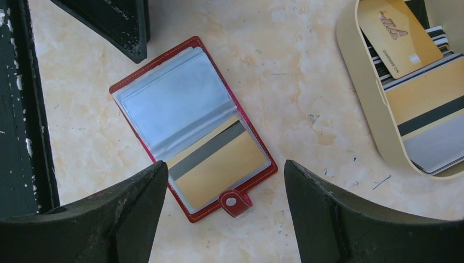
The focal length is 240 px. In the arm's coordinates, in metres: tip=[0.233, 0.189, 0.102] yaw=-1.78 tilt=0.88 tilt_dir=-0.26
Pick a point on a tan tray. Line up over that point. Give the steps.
Tan tray: pixel (445, 13)
Spot straight below the gripper: (221, 155)
Error right in the picture ≈ 0.210 m
Error up in the picture ≈ 0.136 m
Picture right, in the arm's axes = (cos(yaw), sin(yaw)) = (cos(-1.78), sin(-1.78)) = (-0.208, -0.978)
Picture up, in the arm's axes = (-sin(yaw), cos(yaw)) = (0.978, -0.208)
Move = error right × picture right + error up × picture up = 0.210 × (-0.208, -0.978) + 0.136 × (0.978, -0.208) = (0.089, -0.234) m
Goal = tip + move = (0.233, 0.189) + (0.089, -0.234) = (0.322, -0.045) m
Distance to move = √(0.089² + (-0.234)²) = 0.250 m
Lined up to begin with (within 0.02 m)? 0.250 ≥ 0.02, so no
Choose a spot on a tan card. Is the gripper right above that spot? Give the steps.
Tan card: pixel (398, 38)
Spot straight below the gripper: (221, 155)
Error right in the picture ≈ 0.167 m
Error up in the picture ≈ 0.113 m
Picture right, in the arm's axes = (cos(yaw), sin(yaw)) = (cos(-1.78), sin(-1.78)) = (-0.208, -0.978)
Picture up, in the arm's axes = (-sin(yaw), cos(yaw)) = (0.978, -0.208)
Move = error right × picture right + error up × picture up = 0.167 × (-0.208, -0.978) + 0.113 × (0.978, -0.208) = (0.076, -0.187) m
Goal = tip + move = (0.233, 0.189) + (0.076, -0.187) = (0.309, 0.002) m
Distance to move = √(0.076² + (-0.187)²) = 0.202 m
Lined up (within 0.02 m)? 0.202 ≥ 0.02, so no
